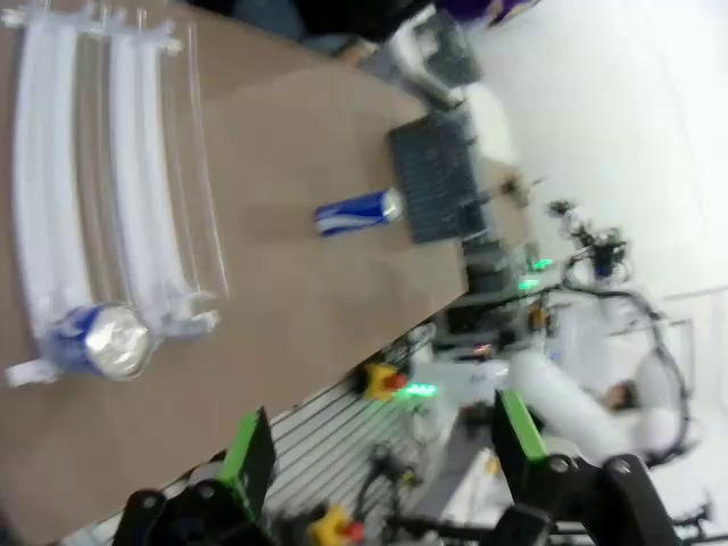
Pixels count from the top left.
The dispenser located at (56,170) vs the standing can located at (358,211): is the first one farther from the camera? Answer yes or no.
No
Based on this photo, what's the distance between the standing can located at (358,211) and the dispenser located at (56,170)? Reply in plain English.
Somewhere around 41.5 cm.
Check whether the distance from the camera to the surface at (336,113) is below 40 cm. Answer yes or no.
No
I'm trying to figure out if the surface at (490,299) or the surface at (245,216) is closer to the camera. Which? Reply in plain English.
The surface at (245,216) is the nearer one.
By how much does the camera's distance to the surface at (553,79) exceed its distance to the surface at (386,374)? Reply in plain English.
285.7 cm behind.
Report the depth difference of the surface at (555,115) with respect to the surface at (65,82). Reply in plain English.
356.9 cm more distance.
